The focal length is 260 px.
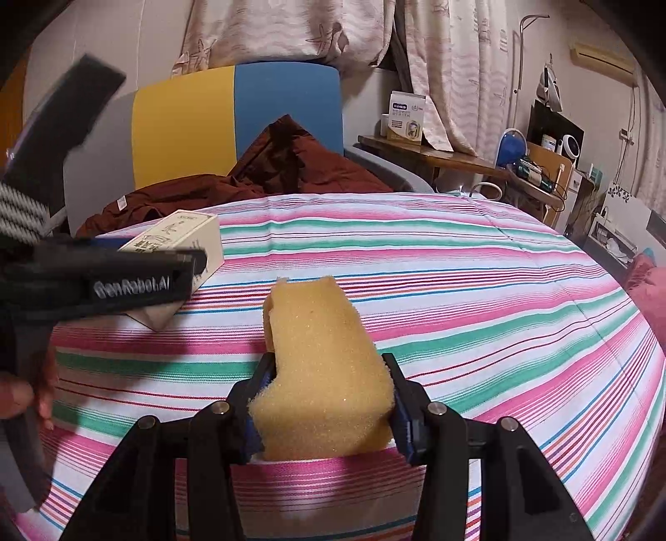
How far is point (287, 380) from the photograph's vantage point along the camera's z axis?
88 mm

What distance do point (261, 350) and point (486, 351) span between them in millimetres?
154

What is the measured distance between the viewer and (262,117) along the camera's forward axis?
67.7cm

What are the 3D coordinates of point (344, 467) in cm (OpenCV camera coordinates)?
(0.8, 8.1, 9.7)

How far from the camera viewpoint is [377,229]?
0.282 metres

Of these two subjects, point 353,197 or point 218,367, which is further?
point 353,197

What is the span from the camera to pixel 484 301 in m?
0.193

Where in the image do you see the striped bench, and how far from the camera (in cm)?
(458, 291), 20.3 cm

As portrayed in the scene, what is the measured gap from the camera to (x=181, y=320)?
16.6 cm

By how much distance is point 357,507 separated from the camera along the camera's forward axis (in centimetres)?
8.0

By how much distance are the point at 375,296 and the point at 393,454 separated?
0.120 meters

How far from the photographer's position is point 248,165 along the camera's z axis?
1.951ft

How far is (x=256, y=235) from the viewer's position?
0.865 ft

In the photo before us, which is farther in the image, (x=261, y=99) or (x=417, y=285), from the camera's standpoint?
(x=261, y=99)

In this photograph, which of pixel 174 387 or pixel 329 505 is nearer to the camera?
pixel 329 505

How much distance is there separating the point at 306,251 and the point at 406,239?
112 mm

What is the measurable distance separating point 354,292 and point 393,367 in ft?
0.330

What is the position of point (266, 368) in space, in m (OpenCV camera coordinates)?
(-0.024, 0.031, 0.097)
